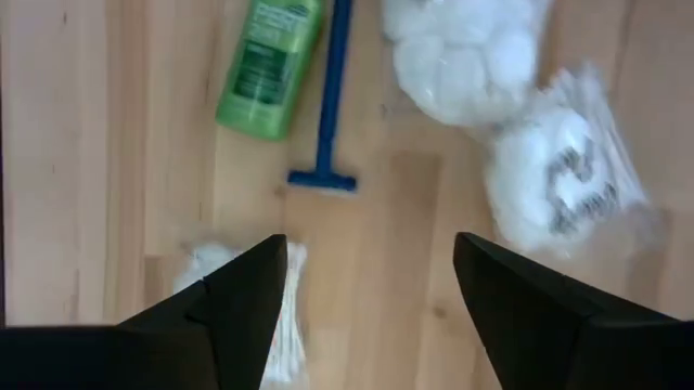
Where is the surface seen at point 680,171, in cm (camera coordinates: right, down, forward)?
(18.4, -1.2, 19.1)

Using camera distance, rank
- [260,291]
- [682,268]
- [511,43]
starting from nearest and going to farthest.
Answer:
[260,291]
[511,43]
[682,268]

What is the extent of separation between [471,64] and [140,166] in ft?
0.644

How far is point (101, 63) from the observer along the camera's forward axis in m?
0.210

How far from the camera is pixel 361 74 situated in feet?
0.653

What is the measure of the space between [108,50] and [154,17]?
3.4 centimetres

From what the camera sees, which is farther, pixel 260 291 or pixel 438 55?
pixel 438 55

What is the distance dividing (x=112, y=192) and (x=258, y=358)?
0.187 metres

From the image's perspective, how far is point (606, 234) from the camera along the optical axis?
197mm

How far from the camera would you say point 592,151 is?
0.568ft

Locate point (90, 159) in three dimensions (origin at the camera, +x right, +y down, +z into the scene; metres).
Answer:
(-0.157, -0.021, 0.216)

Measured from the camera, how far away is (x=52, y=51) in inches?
8.32

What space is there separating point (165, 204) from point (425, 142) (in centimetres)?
16.0

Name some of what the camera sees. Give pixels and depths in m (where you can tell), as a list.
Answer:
- blue razor (331, 103): 0.197 m
- green bottle (269, 63): 0.179 m
- white sachet (284, 326)

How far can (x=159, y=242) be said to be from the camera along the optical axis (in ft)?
0.715

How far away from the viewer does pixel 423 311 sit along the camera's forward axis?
0.210 metres

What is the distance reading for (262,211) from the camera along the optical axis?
21.1 cm

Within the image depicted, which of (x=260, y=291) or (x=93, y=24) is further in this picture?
(x=93, y=24)
